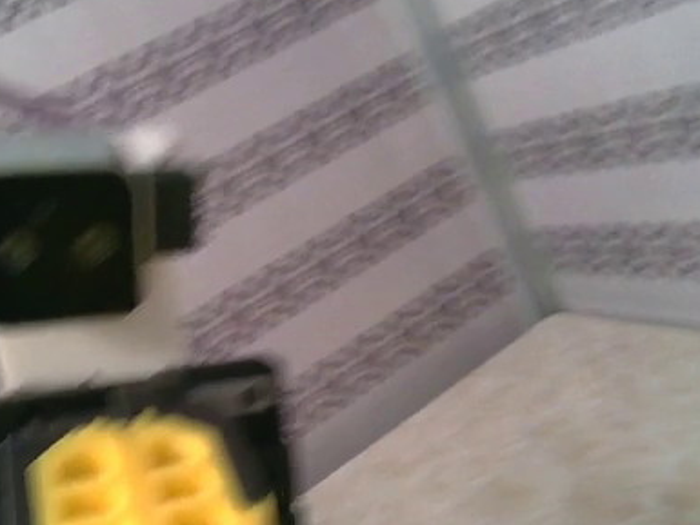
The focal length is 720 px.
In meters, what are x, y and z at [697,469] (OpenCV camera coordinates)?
(0.268, 0.161, 0.564)

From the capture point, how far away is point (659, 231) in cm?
77.4

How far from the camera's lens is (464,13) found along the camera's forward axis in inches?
33.28

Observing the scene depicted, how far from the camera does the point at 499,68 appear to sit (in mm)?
846

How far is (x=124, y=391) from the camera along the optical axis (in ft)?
0.584

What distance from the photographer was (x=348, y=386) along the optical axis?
87.0 cm

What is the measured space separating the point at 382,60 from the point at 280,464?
73.5cm

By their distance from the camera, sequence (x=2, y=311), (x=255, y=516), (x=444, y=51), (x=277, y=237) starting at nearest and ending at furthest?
(x=255, y=516) < (x=2, y=311) < (x=277, y=237) < (x=444, y=51)

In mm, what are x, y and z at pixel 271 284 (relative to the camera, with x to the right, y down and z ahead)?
(-91, 26, 824)

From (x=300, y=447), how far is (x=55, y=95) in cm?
47.7

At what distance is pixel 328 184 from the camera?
85.0cm

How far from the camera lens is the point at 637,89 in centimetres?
71.2

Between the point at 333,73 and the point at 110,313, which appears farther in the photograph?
the point at 333,73

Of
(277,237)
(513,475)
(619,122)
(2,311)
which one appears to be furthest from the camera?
(277,237)

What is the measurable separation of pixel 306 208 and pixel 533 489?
399 mm

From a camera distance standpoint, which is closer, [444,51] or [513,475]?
[513,475]

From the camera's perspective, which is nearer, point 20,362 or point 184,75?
point 20,362

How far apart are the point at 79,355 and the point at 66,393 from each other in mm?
12

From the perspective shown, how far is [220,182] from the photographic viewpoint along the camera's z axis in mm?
794

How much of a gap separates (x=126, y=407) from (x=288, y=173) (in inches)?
26.48

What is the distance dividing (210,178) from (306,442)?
330mm

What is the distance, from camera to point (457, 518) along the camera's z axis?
63.2 cm

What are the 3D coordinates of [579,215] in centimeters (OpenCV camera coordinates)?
(26.2, -5.3, 86.1)
